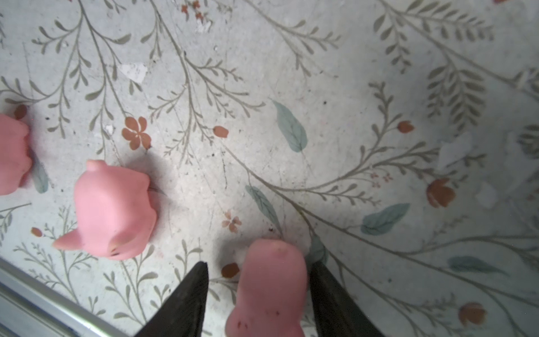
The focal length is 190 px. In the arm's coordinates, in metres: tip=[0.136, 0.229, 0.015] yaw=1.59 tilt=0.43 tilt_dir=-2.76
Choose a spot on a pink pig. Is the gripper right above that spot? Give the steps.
Pink pig: pixel (116, 216)
Going straight down, the gripper lands at: (257, 272)
Gap right in the picture ≈ -0.063 m
Gap up in the picture ≈ 0.028 m
Picture right, in the arm's axes = (cos(yaw), sin(yaw)) = (cos(1.59), sin(1.59)) = (-0.019, 1.000)
Picture up, in the arm's axes = (-sin(yaw), cos(yaw)) = (-1.000, -0.019)
Move = gap right * picture right + gap up * picture up = -0.063 * (-0.019, 1.000) + 0.028 * (-1.000, -0.019) = (-0.027, -0.064) m
New position = tip + move = (0.136, 0.229) + (-0.027, -0.064) = (0.109, 0.165) m
Distance to move = sqrt((-0.027)^2 + (-0.064)^2) = 0.069 m
Lined up (within 0.02 m)? 0.069 >= 0.02, so no
